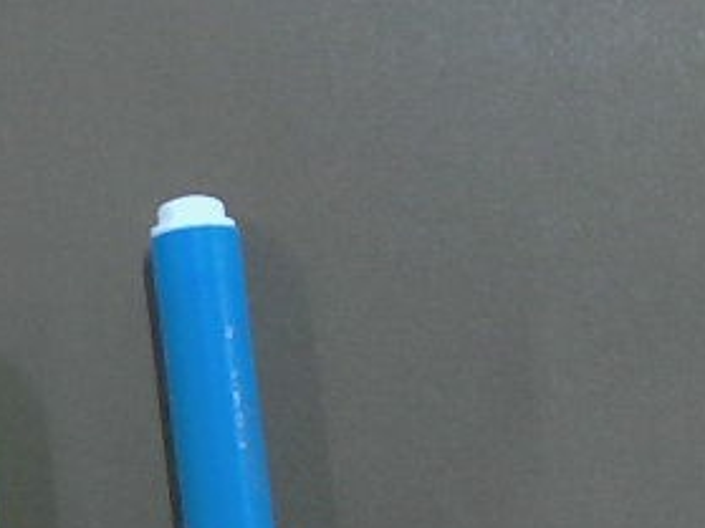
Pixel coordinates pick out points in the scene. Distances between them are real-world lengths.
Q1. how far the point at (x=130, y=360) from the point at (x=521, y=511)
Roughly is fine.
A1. About 7 centimetres.

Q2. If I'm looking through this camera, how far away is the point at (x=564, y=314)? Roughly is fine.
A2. I'd estimate 21 centimetres.

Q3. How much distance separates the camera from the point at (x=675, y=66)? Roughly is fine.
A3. Estimated at 22 centimetres.

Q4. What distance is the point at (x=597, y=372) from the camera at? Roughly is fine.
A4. Estimated at 21 centimetres.

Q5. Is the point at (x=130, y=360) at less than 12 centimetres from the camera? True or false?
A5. false

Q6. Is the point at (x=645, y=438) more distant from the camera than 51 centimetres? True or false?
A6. false

